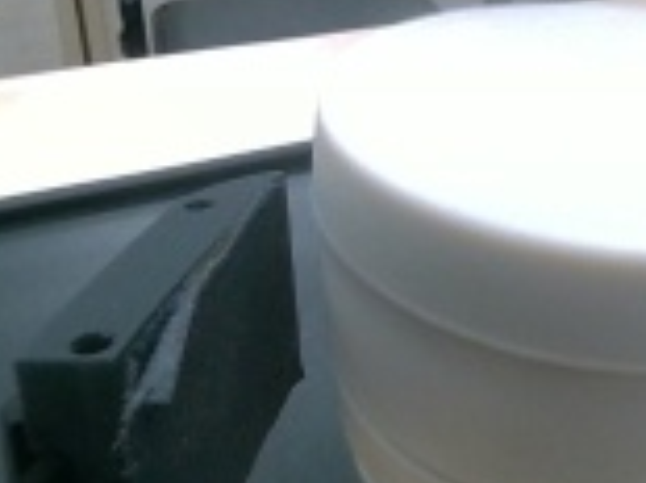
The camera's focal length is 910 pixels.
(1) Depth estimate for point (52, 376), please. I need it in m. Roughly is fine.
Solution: 0.07m
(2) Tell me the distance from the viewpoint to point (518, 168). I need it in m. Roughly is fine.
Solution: 0.07m
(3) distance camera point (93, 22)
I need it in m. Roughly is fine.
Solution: 1.58m
